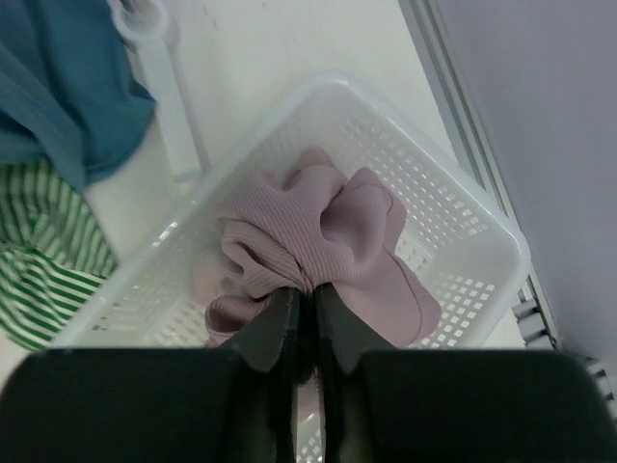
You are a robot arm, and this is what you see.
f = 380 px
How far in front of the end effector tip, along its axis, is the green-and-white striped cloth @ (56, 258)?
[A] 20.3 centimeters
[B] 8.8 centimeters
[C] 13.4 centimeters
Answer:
C
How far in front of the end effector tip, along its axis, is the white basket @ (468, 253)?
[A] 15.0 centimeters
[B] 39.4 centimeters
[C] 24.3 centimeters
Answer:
A
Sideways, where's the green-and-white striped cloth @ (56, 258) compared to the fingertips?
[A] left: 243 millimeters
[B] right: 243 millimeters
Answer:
A
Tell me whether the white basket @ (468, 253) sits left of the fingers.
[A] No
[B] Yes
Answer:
A
